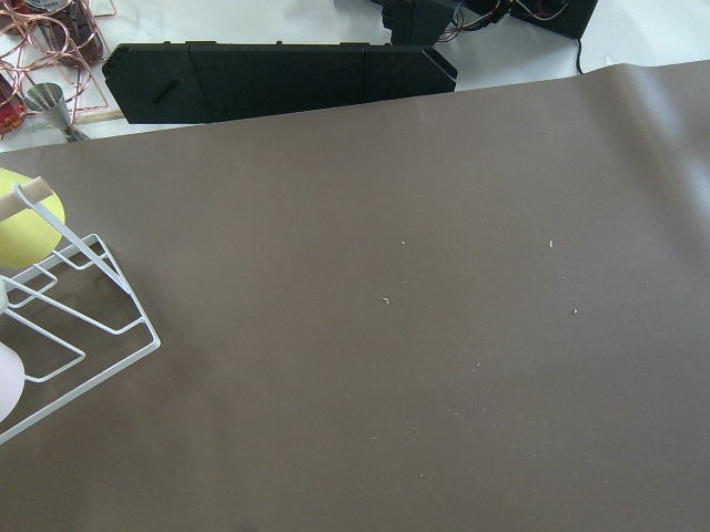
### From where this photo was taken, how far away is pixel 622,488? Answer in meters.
0.426 meters

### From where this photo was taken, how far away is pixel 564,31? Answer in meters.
0.754 meters

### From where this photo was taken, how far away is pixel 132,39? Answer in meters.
0.738 meters

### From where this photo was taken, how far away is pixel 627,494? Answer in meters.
0.424 meters

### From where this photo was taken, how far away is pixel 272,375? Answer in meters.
0.457 meters

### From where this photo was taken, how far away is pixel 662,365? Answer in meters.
0.468 meters

